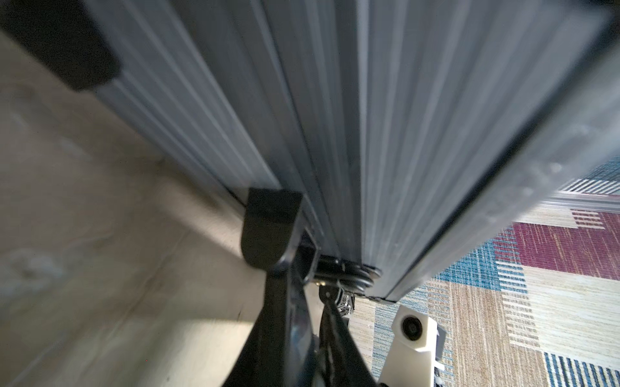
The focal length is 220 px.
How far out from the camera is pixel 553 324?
568 mm

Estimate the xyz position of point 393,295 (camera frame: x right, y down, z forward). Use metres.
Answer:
(0.072, 0.077, 0.166)

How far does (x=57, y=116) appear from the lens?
45 mm

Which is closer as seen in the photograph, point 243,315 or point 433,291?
point 243,315

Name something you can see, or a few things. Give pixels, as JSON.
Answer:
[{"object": "dark fitting", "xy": [335, 276]}]

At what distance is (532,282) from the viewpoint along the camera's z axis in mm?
617

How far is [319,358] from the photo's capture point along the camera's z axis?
3.00 inches

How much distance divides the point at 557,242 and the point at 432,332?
0.767 metres

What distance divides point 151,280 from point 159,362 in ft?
0.094

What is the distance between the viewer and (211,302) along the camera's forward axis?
9.5 centimetres

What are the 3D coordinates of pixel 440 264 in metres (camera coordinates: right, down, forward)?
(0.061, 0.031, 0.093)

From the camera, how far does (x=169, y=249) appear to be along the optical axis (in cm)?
7.3

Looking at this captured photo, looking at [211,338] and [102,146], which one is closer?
[102,146]

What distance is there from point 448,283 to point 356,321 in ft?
1.001

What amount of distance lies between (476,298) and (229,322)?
801mm

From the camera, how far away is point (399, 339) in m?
0.221

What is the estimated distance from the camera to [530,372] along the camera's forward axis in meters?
0.541

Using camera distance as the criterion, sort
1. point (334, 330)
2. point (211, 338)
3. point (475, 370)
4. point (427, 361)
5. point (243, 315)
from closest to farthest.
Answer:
point (334, 330) → point (211, 338) → point (243, 315) → point (427, 361) → point (475, 370)
